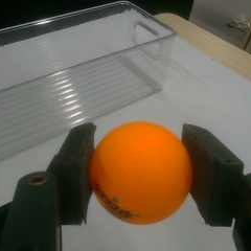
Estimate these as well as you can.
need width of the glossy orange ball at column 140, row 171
Looks like 3.7 centimeters.
